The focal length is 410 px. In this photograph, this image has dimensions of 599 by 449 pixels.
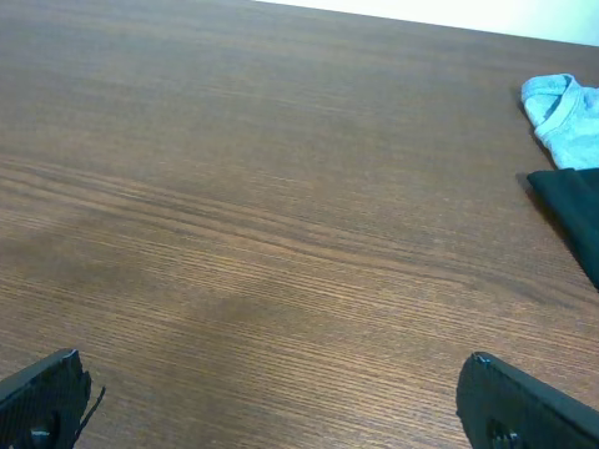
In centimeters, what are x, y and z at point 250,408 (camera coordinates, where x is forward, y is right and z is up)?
(20.7, -2.6, -9.5)

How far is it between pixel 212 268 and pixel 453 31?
1.576 ft

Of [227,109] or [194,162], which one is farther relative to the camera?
[227,109]

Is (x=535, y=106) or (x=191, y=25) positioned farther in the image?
(x=191, y=25)

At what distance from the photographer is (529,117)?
1.359ft

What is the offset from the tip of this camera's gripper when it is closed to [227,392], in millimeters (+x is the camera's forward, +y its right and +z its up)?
(116, -31, -54)

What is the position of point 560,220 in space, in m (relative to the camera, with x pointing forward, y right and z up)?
(0.313, 0.194, 0.003)

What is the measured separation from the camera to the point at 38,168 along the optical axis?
0.306 metres

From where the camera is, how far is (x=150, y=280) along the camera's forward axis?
0.251 meters

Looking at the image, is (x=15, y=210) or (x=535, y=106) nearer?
(x=15, y=210)

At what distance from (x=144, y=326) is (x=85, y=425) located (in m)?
0.057

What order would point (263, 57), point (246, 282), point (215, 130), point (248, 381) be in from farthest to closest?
point (263, 57) → point (215, 130) → point (246, 282) → point (248, 381)

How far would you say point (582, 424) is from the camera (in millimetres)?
64

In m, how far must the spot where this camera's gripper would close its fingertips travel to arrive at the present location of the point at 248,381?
0.133

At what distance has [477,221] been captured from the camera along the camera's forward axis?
314 millimetres

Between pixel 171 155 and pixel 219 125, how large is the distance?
5.7 centimetres

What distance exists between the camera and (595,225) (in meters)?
0.307

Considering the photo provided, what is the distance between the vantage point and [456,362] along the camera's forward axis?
23.6cm

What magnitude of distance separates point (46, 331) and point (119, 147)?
0.553 feet

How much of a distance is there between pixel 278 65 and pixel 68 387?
1.388 ft

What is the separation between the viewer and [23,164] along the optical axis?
0.309 m

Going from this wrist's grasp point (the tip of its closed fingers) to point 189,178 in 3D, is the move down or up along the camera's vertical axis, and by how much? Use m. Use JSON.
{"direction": "up", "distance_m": 0.071}

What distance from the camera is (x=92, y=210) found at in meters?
0.284

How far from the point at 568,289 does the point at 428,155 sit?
14.8 centimetres

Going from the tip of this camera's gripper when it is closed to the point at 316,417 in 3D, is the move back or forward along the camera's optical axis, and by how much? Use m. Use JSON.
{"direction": "forward", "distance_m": 0.113}

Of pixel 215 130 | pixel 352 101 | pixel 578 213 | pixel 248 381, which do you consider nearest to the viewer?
pixel 248 381

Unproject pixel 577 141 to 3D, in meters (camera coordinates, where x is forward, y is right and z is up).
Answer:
(0.385, 0.253, 0.076)
